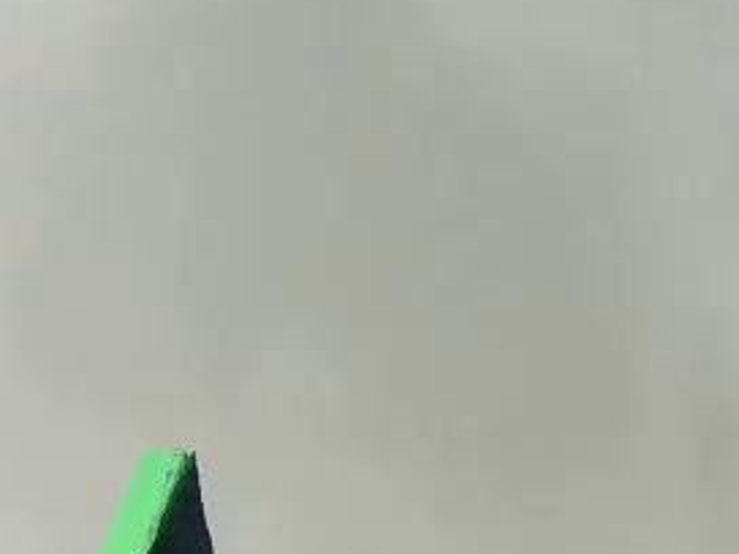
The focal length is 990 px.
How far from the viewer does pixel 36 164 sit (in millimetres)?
416

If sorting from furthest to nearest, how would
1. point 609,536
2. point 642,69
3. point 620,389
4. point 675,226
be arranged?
1. point 642,69
2. point 675,226
3. point 620,389
4. point 609,536

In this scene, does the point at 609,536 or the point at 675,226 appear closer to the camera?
the point at 609,536

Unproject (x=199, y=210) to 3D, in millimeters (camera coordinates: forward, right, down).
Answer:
(395, -69, -26)

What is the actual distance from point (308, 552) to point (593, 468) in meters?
0.101

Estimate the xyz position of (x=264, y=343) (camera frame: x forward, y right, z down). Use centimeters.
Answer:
(36.5, -3.9, 2.5)

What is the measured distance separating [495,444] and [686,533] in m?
0.073

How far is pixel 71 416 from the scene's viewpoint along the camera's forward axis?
14.22 inches

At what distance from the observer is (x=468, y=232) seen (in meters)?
0.375

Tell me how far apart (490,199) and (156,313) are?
13.7cm

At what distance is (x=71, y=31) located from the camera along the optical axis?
0.449m

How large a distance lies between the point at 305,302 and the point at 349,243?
0.096 feet

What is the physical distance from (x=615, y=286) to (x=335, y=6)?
0.596 feet

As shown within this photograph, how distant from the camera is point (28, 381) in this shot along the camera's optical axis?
14.57 inches

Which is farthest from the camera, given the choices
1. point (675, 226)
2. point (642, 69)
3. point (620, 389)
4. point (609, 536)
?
point (642, 69)

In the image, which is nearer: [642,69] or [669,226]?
[669,226]

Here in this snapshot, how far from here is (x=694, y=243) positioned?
1.182 feet

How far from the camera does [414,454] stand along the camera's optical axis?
34.0cm

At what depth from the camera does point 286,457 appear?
0.345 meters

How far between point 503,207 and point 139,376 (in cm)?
15.3

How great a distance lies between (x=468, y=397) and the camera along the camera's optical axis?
34.6 cm

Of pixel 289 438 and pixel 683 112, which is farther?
pixel 683 112

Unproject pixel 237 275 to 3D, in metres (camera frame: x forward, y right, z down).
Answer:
(0.379, -0.051, 0.000)
